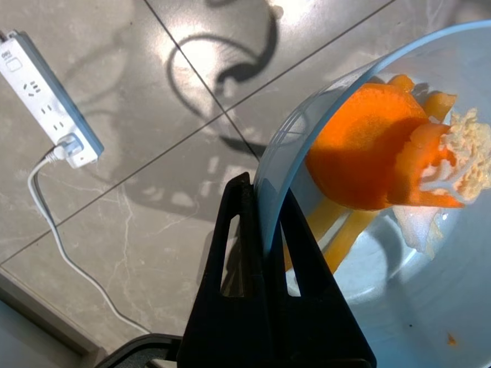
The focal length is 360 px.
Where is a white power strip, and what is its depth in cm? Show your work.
Position in the image: (16, 59)
Opposite edges: (31, 112), (63, 88)
Size in pixels = √((63 − 31)² + (112 − 88)²) = 40 px
True size ≈ 6.4 cm
Distance = focal length × true size ÷ size in pixels = 360 × 6.4 ÷ 40 = 57.6 cm
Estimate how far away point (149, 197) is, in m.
0.688
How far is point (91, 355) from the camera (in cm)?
93.5
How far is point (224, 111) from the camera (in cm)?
59.8
